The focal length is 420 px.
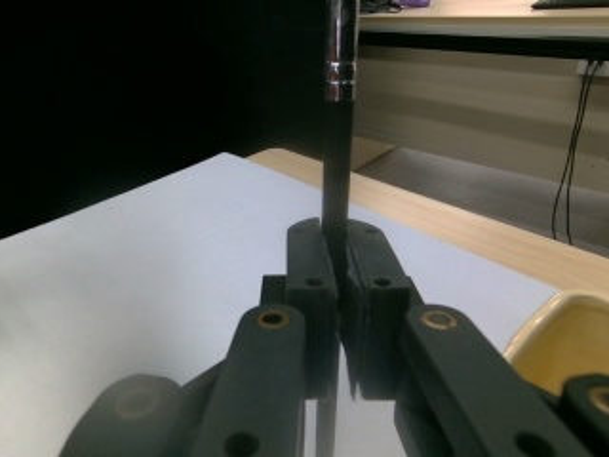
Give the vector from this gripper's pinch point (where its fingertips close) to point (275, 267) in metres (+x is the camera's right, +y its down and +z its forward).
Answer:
(-0.036, 0.032, 0.293)

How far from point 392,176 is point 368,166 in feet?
0.566

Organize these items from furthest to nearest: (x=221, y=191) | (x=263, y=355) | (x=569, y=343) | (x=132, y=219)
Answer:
(x=221, y=191)
(x=132, y=219)
(x=569, y=343)
(x=263, y=355)

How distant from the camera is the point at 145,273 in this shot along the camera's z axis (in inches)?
16.32

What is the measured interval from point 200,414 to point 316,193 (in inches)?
18.56

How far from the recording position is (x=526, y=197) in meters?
1.515

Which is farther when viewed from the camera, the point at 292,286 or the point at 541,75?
the point at 541,75

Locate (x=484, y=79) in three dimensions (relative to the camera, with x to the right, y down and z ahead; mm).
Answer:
(592, -493, 1367)

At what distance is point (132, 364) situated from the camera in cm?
31.5

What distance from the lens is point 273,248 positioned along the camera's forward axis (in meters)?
0.433

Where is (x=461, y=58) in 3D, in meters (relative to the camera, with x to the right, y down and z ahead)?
(0.525, -0.571, 1.387)

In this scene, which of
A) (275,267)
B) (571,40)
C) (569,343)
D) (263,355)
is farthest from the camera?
(571,40)

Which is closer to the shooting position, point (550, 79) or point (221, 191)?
point (221, 191)

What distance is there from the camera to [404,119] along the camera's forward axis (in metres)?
1.645

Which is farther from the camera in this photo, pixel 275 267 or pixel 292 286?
pixel 275 267

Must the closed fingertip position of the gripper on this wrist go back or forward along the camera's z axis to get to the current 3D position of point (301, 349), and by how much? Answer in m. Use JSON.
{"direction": "back", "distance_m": 0.049}

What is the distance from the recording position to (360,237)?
10.1 centimetres

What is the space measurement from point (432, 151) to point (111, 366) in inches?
59.52

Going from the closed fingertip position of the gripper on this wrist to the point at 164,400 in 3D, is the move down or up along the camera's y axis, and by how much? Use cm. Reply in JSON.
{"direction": "down", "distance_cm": 1.7}

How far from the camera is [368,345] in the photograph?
79 mm

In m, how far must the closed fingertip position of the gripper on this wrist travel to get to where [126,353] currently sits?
0.276

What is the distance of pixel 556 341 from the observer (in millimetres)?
198

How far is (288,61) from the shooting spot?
51.23 inches

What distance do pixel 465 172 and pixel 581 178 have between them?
1.762 feet

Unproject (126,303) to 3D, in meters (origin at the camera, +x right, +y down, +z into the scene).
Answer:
(-0.164, 0.069, 0.376)

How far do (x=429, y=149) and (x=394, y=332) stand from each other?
1650 millimetres

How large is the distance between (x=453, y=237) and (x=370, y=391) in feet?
1.339
